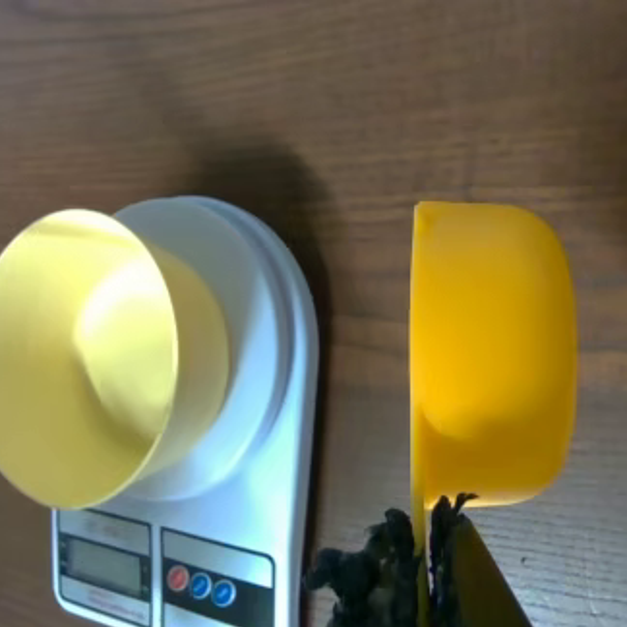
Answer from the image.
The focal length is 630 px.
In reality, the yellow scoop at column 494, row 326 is 2.8 centimetres wide.
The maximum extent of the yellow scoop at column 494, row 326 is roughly 5.2 centimetres.
